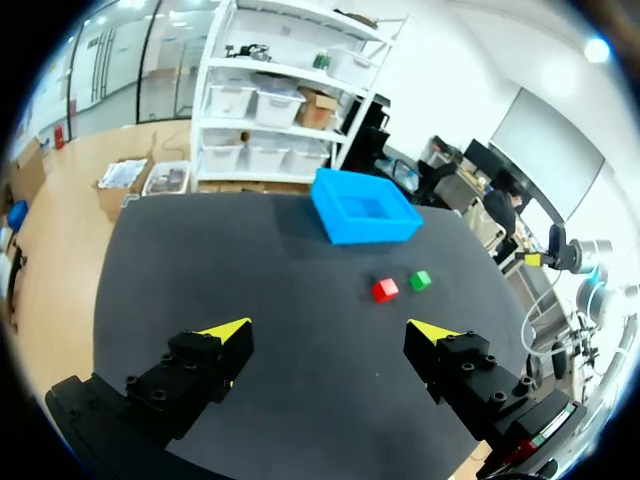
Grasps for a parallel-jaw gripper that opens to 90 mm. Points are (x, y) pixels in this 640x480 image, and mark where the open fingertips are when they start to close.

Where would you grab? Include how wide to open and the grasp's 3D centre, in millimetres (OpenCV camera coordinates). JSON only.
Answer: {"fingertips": [[408, 275], [423, 293]], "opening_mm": 50, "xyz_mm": [180, 82, 407]}

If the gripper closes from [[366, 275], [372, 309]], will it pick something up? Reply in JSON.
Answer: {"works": false, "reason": "slips"}

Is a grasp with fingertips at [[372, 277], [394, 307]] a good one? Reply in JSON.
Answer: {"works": true}

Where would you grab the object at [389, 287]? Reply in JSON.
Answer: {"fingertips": [[378, 277], [386, 309]]}

